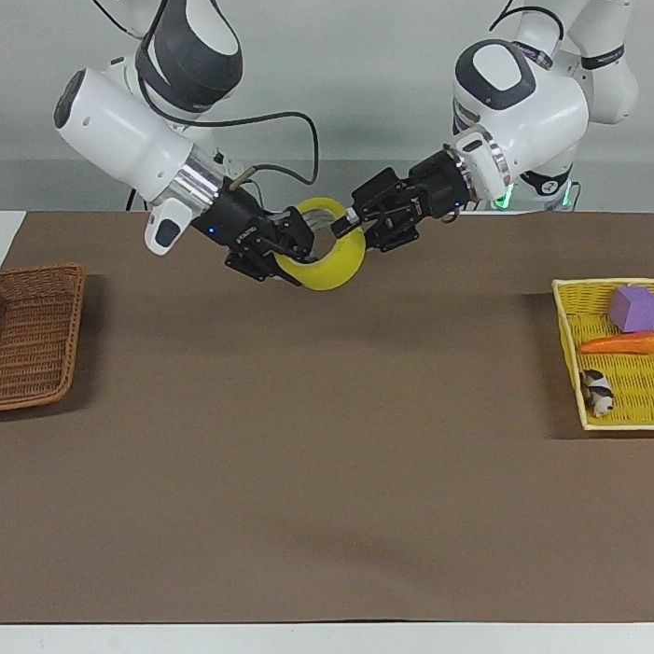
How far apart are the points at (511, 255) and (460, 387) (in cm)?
34.3
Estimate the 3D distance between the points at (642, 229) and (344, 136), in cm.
97.8
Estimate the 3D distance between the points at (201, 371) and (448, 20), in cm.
116.8
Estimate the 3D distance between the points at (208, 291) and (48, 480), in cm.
42.4
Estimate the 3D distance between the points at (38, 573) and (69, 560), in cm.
4.2
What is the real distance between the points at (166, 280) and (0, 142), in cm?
112.8
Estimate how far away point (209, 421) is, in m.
0.952
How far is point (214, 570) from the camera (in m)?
0.816
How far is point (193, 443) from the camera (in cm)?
92.8
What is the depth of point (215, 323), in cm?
107.2
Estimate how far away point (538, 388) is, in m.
0.998
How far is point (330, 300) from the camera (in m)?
1.104
